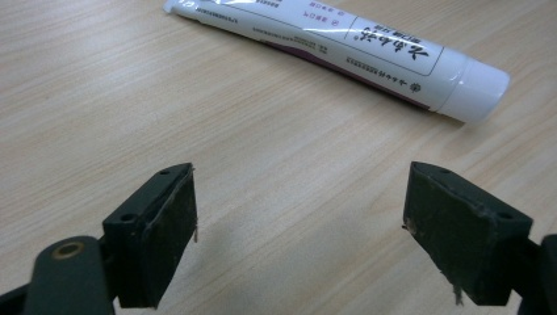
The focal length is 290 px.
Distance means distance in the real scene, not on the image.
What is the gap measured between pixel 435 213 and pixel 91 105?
0.535 feet

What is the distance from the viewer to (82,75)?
0.158 m

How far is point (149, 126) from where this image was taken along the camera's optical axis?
0.143 m

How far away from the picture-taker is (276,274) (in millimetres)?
111

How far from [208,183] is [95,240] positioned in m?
0.067

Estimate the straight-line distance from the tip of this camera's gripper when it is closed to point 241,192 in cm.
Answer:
3.1

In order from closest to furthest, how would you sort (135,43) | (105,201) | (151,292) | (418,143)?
(151,292) → (105,201) → (418,143) → (135,43)

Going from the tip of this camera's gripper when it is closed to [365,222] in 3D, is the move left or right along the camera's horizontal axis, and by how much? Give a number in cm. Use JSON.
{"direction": "right", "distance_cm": 2.8}

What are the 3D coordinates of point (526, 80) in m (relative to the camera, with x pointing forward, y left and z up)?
(0.170, -0.149, 0.047)

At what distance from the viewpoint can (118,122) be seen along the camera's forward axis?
0.143 metres

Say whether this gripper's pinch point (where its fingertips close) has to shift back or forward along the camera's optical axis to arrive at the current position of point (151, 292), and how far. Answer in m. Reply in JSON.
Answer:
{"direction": "back", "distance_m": 0.048}

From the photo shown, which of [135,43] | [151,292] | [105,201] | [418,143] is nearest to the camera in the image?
[151,292]

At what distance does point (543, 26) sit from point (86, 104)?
29.6 cm

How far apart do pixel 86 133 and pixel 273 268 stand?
0.366 ft

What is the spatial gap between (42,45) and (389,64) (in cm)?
19.9

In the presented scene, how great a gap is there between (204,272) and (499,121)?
168 millimetres

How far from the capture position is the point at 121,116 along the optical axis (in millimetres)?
145

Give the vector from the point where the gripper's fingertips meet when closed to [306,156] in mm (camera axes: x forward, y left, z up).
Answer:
(24, -4, 8)

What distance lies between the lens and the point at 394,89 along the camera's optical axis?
0.147m

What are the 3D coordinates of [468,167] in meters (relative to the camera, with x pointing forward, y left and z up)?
(0.139, -0.093, -0.005)

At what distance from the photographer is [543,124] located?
0.154m

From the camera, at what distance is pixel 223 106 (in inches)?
5.94

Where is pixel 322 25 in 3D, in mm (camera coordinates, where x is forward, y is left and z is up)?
(149, -23, 70)

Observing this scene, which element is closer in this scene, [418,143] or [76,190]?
[76,190]

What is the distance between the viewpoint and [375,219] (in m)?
0.124

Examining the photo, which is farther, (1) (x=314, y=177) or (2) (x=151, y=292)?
(1) (x=314, y=177)

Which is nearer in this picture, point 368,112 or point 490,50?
point 368,112
